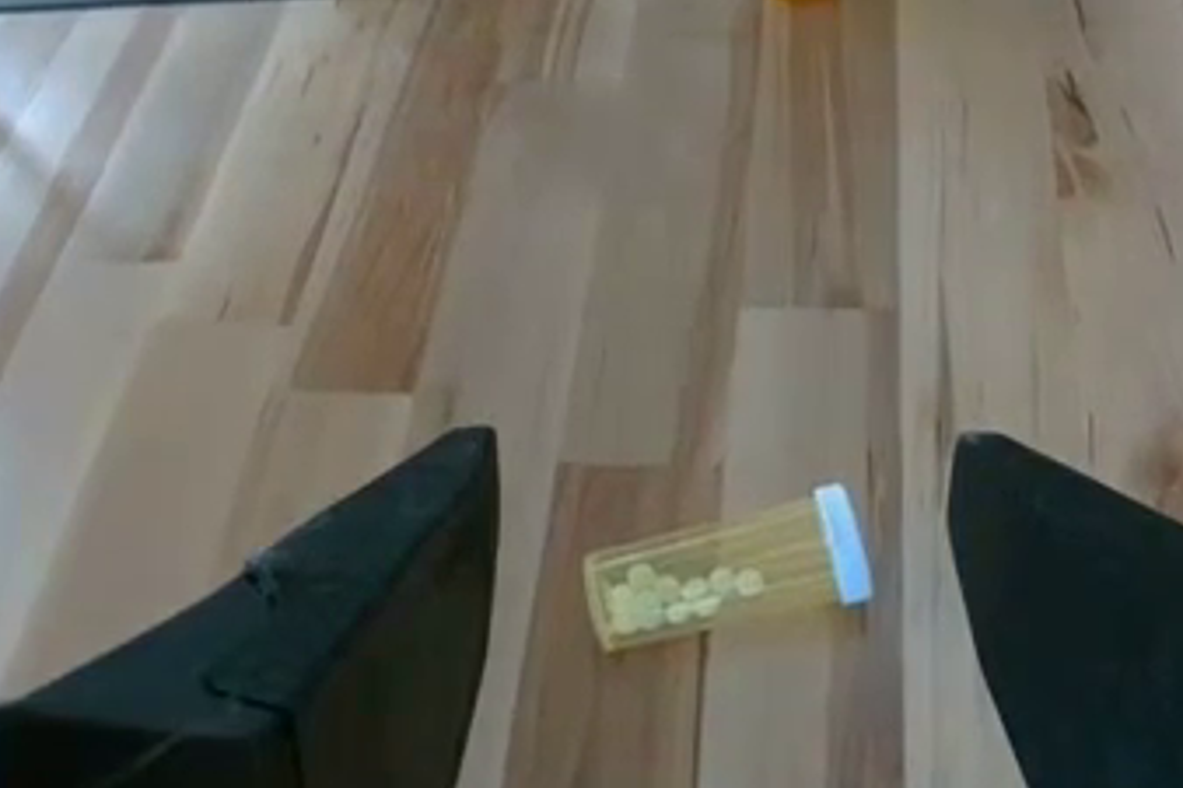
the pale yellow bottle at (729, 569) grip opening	25 millimeters
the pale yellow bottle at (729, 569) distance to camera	273 millimeters
